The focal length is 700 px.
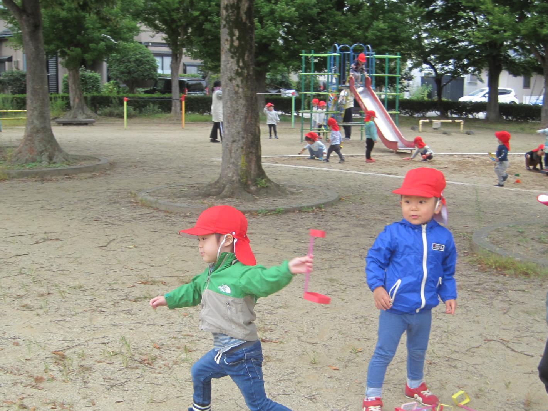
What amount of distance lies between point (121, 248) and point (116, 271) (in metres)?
0.96

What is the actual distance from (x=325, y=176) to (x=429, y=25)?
24546 mm

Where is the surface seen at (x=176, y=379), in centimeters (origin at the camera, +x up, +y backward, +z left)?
(-113, -450, 64)

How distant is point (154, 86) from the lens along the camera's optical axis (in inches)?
1744

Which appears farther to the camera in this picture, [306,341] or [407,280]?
[306,341]

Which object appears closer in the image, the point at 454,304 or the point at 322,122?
the point at 454,304

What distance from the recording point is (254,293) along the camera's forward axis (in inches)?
136

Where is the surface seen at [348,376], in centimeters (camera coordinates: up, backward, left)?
(-114, -462, -50)

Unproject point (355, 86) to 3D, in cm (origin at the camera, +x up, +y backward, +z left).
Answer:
(399, -2358, -274)

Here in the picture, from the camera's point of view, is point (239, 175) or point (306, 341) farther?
point (239, 175)

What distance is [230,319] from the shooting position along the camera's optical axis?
140 inches

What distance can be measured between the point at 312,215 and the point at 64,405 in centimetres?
603

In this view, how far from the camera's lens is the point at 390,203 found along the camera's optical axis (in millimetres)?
10981

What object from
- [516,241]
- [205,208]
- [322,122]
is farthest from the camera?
[322,122]

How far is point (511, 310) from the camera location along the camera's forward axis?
6.00 m

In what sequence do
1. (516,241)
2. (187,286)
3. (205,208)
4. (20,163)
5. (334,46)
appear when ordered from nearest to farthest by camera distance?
(187,286), (516,241), (205,208), (20,163), (334,46)

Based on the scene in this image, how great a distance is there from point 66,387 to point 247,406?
1.20m

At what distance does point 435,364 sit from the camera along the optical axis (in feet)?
15.8

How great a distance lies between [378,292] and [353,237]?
472cm

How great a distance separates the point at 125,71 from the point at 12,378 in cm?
3918

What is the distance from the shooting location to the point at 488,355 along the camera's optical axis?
5002 mm

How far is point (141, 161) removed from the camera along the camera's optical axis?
52.0ft

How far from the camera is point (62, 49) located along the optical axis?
3117 cm
